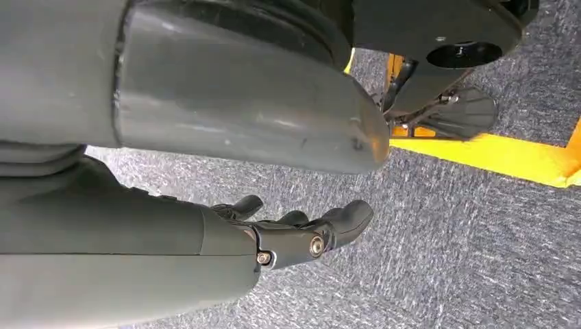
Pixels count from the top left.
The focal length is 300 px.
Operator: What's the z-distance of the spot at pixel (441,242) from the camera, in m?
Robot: Roughly 0.565 m from the viewpoint.
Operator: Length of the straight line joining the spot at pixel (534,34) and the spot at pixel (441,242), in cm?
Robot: ~39.5 cm
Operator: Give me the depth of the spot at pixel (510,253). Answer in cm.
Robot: Around 49.8 cm.
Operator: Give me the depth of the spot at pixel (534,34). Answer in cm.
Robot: Somewhere near 49.4 cm.
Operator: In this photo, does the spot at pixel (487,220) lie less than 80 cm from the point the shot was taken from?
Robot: Yes
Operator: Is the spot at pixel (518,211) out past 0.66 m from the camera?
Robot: No
